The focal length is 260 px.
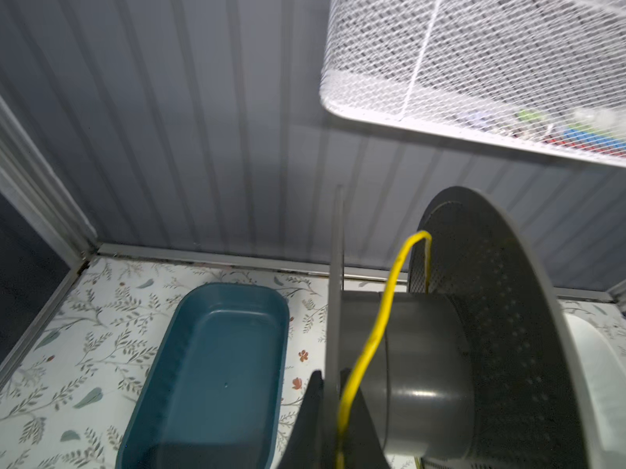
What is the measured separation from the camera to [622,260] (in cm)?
52.1

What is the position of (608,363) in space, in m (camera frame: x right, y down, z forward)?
(0.506, 0.206, 0.414)

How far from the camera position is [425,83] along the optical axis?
0.223m

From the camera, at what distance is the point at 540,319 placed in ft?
0.250

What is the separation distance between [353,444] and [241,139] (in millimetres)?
383

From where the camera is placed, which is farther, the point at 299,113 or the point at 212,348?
the point at 212,348

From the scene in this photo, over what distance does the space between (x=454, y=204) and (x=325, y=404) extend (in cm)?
10.9

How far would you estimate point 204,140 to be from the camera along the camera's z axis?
0.391m

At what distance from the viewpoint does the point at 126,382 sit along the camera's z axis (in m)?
0.391

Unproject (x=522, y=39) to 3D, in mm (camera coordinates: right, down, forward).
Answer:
(187, -163, 222)

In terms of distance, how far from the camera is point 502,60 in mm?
228

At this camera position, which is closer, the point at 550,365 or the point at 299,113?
the point at 550,365

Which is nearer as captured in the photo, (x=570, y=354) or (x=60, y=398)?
(x=570, y=354)

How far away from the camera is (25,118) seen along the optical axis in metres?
0.387

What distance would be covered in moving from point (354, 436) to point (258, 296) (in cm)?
39.3

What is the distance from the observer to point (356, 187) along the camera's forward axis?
432 mm

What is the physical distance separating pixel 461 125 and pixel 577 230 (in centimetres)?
46.5
